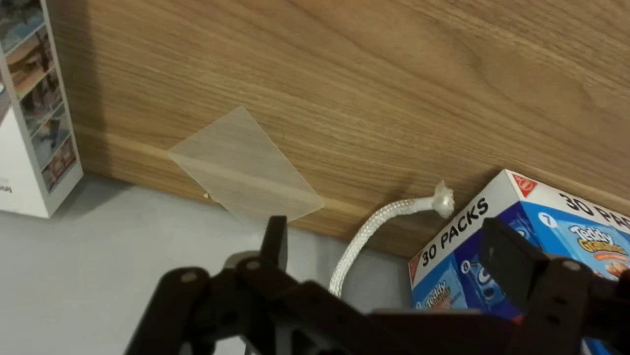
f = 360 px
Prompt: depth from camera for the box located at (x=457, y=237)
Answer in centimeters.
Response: 35.3

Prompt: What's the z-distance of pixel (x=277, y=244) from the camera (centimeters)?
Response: 13.0

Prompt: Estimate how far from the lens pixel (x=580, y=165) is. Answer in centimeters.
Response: 32.6

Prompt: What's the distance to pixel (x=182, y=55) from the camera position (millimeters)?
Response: 273

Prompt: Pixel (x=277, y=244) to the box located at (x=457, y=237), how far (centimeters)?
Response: 27.2

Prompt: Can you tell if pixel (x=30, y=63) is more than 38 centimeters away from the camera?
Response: No.

